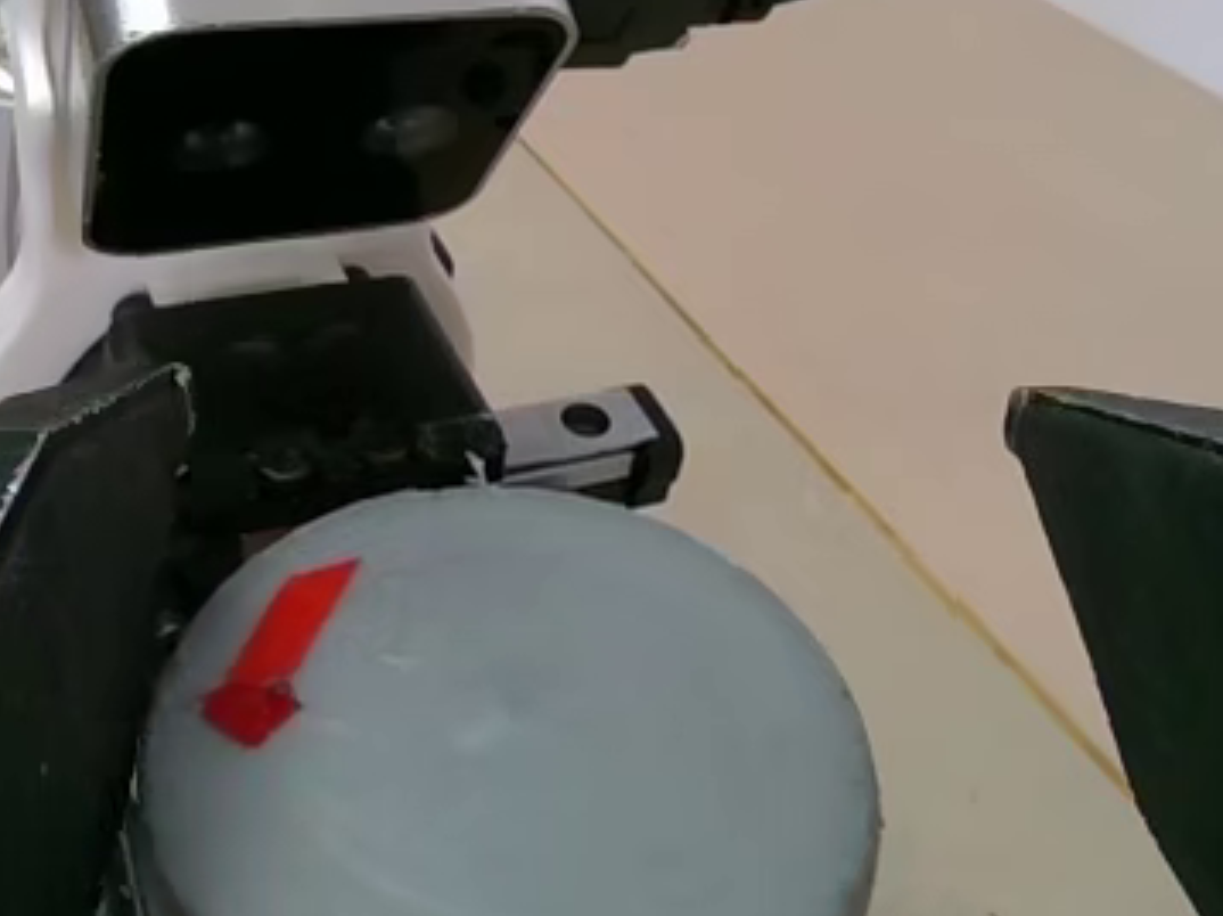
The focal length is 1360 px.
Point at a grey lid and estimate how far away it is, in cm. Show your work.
Location: (568, 760)
Edge pixels: (182, 647), (868, 880)
Size in the image = √((868 - 182)² + (880 - 647)²) = 724 px
Real size ≈ 4.8 cm
Distance from the camera = focal length · real size / size in the image = 1360 · 4.8 / 724 = 9.0 cm
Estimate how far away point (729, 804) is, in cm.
8.6
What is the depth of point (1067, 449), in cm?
9.4
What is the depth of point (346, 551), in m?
0.103
